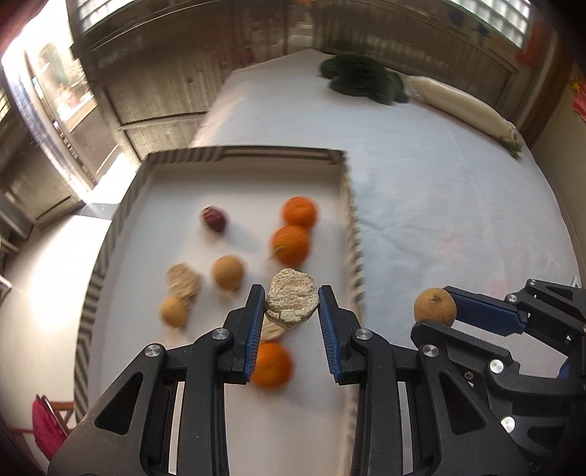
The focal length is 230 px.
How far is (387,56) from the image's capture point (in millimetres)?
420

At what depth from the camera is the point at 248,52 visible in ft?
1.529

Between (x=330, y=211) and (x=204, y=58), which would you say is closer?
(x=330, y=211)

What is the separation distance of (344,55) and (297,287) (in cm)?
40.7

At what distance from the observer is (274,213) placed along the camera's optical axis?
0.696 ft

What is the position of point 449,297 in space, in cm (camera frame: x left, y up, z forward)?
(-8.2, -3.0, 9.2)

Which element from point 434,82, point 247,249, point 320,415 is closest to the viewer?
point 320,415

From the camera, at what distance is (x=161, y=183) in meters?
0.229

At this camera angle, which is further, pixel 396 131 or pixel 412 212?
pixel 396 131

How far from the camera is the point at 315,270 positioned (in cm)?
18.5

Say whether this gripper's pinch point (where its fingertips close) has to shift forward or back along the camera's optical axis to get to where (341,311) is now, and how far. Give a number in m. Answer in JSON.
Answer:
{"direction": "back", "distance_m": 0.034}

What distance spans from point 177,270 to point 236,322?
0.327ft

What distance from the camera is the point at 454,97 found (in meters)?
0.302

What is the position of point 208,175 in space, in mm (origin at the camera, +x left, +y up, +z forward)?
(92, 72, 234)

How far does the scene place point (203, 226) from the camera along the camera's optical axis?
0.204m

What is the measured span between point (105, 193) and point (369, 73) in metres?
1.828

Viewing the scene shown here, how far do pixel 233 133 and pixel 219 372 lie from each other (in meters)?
0.289

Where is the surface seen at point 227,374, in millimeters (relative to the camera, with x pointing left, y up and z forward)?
(22, -47, 66)

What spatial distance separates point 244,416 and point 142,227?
7.98 inches

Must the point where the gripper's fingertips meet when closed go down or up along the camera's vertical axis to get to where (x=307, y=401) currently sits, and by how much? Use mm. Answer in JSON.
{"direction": "down", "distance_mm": 85}

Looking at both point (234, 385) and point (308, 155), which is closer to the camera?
point (234, 385)

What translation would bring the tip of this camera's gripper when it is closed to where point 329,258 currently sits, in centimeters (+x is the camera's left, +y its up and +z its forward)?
(-3.3, 1.8, 6.0)

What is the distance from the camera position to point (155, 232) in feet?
0.654

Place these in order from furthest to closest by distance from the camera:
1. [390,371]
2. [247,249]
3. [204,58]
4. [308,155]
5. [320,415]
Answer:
1. [204,58]
2. [308,155]
3. [247,249]
4. [320,415]
5. [390,371]

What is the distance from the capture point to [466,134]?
1.038 feet

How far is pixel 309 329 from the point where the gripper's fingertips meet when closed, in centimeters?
4.9

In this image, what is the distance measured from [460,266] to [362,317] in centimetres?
14.6
